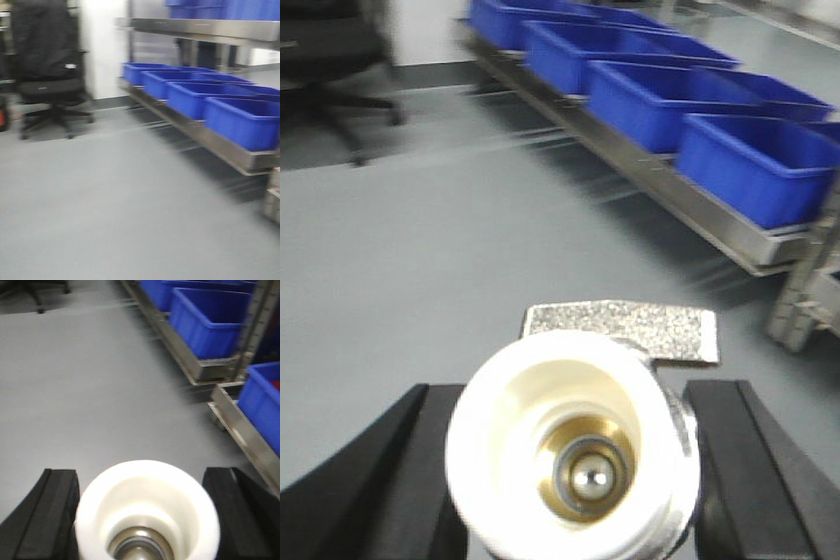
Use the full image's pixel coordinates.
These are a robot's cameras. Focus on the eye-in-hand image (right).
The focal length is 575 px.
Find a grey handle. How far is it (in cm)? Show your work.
Position in the image: (620, 330)
Opposite edges: (524, 321), (718, 340)
Size in the image = √((718 - 524)² + (340 - 321)²) = 195 px
True size ≈ 4.3 cm
Depth = focal length · true size / size in the image = 575 · 4.3 / 195 = 12.7 cm
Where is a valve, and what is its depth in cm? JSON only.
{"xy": [572, 450], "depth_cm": 10.7}
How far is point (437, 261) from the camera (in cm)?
169.3
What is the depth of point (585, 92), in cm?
192.3
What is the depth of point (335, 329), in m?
1.426
